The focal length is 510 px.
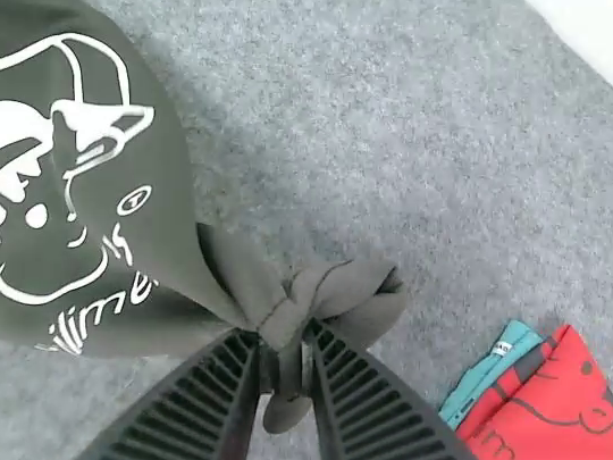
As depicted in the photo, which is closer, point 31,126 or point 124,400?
point 31,126

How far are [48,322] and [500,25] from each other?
0.367 meters

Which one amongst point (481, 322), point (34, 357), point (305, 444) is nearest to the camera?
point (34, 357)

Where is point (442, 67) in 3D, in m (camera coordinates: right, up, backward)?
(0.098, 0.118, -0.371)

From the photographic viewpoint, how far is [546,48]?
404 mm

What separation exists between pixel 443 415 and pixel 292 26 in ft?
0.885

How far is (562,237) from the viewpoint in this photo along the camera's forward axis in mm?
384

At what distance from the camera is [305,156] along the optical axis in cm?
32.9

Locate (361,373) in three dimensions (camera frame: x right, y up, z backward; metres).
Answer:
(0.012, -0.030, -0.107)

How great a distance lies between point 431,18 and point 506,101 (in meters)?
0.083

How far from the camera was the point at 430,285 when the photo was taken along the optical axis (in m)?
0.344

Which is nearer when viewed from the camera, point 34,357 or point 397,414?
point 397,414

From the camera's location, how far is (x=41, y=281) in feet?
0.747

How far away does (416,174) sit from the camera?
0.352 metres

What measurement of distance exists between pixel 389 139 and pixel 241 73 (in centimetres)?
10.7

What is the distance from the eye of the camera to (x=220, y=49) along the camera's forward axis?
32.1 centimetres

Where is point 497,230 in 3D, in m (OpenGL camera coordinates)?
(0.139, 0.000, -0.366)

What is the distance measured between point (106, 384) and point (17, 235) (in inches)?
3.72

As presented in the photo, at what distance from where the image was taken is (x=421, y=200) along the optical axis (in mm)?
351

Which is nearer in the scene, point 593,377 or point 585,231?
point 593,377

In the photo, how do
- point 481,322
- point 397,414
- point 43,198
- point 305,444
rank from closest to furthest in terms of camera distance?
point 397,414 → point 43,198 → point 305,444 → point 481,322

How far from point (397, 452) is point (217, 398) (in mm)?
36

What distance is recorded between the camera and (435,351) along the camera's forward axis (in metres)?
0.338
